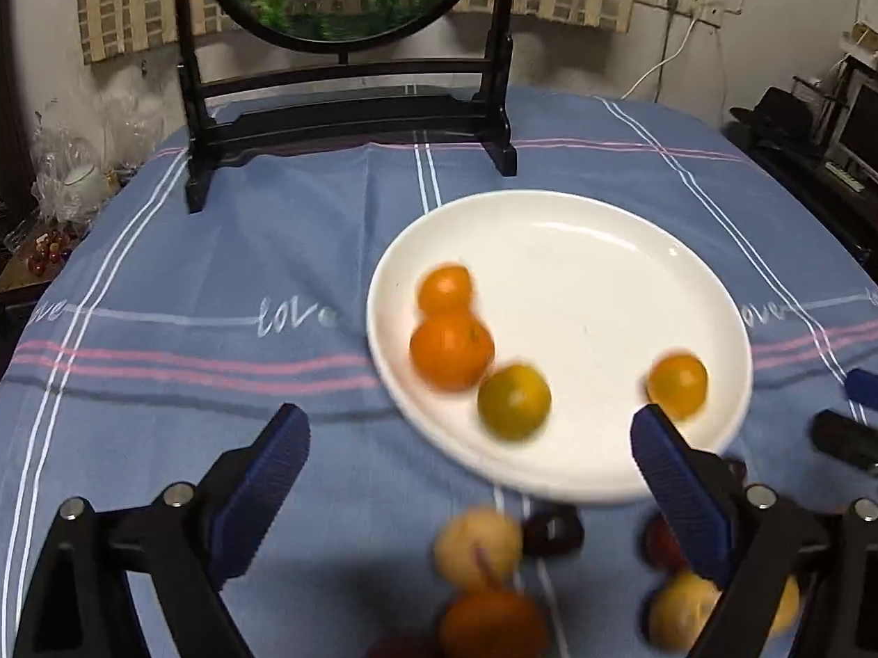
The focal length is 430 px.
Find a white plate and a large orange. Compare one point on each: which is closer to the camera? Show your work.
White plate: at (586, 291), depth: about 31.0 cm
Large orange: at (451, 344), depth: about 22.0 cm
Depths: 22.0 < 31.0
Closer to the camera: large orange
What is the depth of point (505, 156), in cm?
44.4
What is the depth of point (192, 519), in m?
0.06
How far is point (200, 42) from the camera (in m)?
0.81
